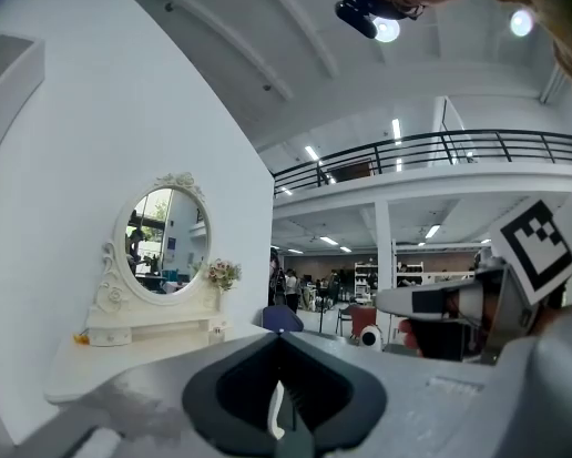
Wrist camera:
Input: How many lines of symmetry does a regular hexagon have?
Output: A regular hexagon has six lines of symmetry.
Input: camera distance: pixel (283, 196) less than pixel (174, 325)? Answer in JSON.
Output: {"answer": false}
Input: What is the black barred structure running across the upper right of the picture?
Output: A balcony railing
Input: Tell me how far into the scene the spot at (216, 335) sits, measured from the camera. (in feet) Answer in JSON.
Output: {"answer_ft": 1.8}
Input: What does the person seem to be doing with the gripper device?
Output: Moving a hand-held gripper near a dressing table
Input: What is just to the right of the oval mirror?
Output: A bunch of flowers
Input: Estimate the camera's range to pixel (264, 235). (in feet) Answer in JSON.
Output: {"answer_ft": 4.7}
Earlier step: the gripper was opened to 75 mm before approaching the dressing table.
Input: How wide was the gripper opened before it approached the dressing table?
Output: It was opened to 75 mm.
